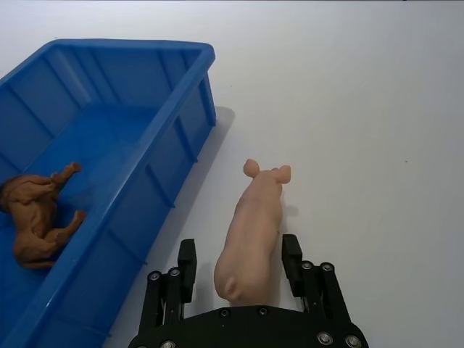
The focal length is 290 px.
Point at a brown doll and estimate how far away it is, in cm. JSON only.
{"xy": [27, 196], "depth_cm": 20.2}
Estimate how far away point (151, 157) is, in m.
0.176
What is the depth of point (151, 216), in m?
0.197
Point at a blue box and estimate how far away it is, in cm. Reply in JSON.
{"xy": [123, 108], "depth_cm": 31.0}
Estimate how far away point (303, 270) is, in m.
0.144
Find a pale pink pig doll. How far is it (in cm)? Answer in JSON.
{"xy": [242, 272], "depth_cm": 14.1}
